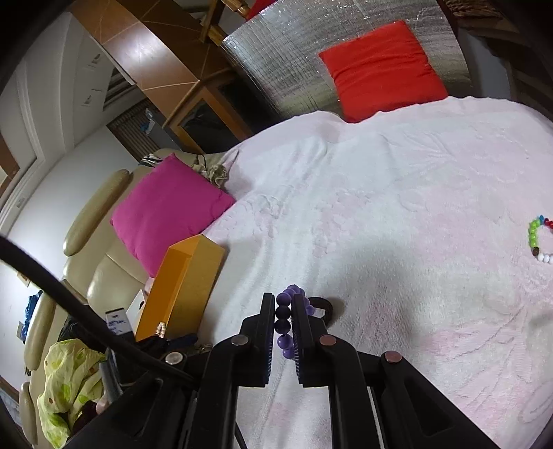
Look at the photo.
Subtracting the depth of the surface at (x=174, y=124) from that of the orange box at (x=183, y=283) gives -24.1 inches.
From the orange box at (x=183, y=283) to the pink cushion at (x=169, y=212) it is 14.1 inches.
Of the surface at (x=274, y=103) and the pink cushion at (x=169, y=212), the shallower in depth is the pink cushion at (x=169, y=212).
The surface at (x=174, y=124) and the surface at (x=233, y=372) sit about 50.2 inches from each other.
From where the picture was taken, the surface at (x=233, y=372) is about 2.5 inches away.
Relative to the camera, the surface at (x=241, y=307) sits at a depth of 12.3 inches.
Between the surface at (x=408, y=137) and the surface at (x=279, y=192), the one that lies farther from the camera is the surface at (x=279, y=192).
